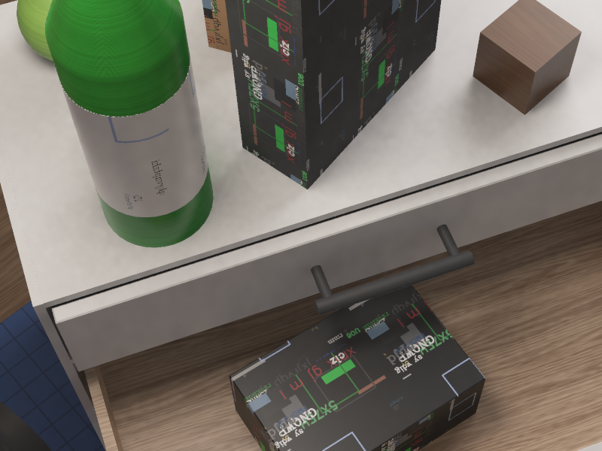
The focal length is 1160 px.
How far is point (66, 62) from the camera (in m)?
0.620
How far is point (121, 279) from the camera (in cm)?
76.6
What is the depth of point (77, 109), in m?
0.658
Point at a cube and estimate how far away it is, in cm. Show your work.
Location: (525, 53)
Edges: (495, 92), (554, 13)
Size in the image = sqrt((554 - 495)^2 + (92 - 13)^2) = 99 px
Real size: about 6.8 cm
Depth = focal length * real size / size in the image = 1160 * 6.8 / 99 = 79.7 cm
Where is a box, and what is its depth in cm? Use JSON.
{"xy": [360, 381], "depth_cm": 84.2}
